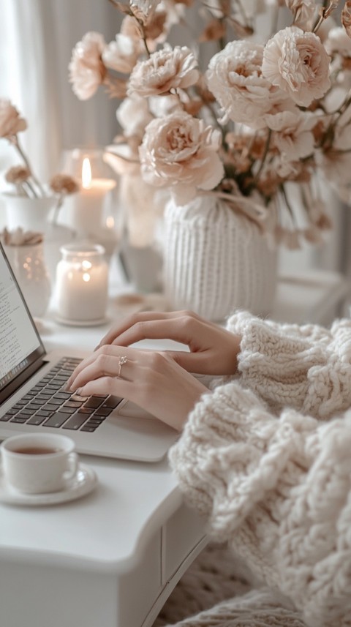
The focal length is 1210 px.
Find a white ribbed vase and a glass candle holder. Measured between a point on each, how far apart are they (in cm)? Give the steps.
White ribbed vase: at (216, 260), depth ≈ 166.9 cm
Glass candle holder: at (82, 284), depth ≈ 164.0 cm
Difference across the image ≈ 18.6 cm
Depth difference = 166.9 − 164.0 = 2.9 cm
Distance = √(difference across the image² + depth difference²) = √(18.6² + 2.9²) = 18.8 cm
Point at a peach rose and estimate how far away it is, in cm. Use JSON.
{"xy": [181, 155], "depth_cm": 147.5}
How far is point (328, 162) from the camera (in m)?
1.680
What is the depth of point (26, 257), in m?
1.612
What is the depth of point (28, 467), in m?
1.131
